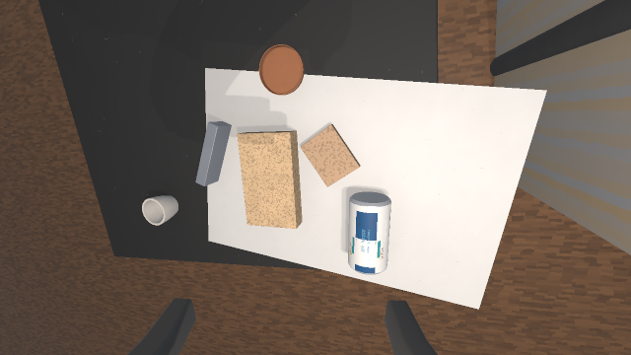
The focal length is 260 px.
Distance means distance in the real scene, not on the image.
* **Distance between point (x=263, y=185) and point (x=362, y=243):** 19.7 centimeters
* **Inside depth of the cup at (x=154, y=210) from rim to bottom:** 4.3 centimeters
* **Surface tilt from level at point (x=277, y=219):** 0°
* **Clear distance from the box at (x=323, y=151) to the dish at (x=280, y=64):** 8.2 centimeters
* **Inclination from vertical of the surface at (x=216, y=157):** 0°
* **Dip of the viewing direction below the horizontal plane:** 69°
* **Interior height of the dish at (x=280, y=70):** 0.9 centimeters
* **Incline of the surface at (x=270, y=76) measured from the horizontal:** 0°
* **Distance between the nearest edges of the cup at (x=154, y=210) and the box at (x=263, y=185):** 18.4 centimeters
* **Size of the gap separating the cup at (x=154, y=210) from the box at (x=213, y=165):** 10.6 centimeters
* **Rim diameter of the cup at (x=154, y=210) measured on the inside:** 5.1 centimeters
